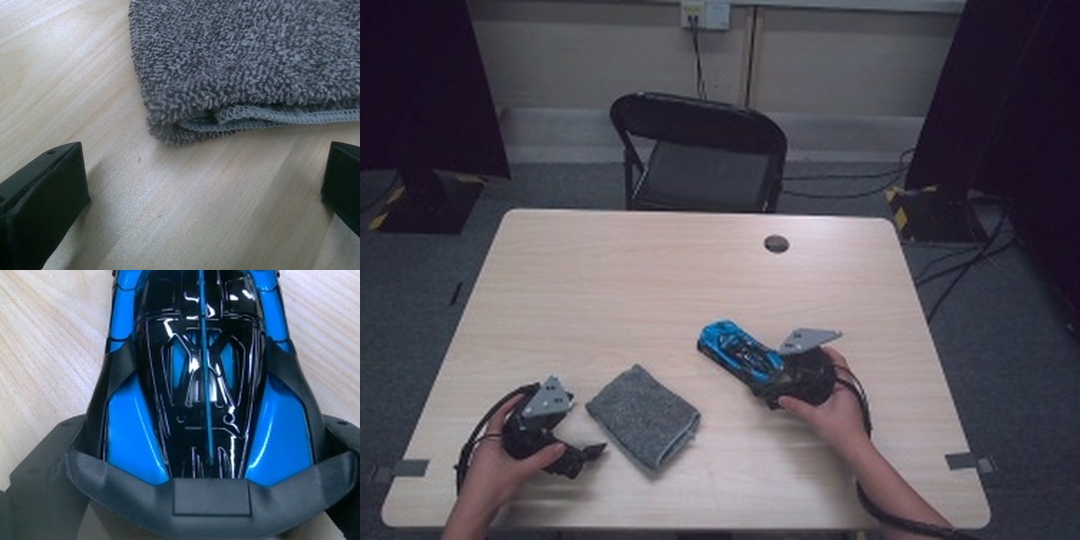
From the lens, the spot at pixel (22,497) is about 61 mm away.
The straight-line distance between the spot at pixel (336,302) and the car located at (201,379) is 109 mm.
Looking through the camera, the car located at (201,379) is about 77 mm away.
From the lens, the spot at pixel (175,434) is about 73 mm away.
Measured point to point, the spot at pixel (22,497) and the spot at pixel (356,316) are 152 mm apart.
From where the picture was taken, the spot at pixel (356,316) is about 145 mm away.
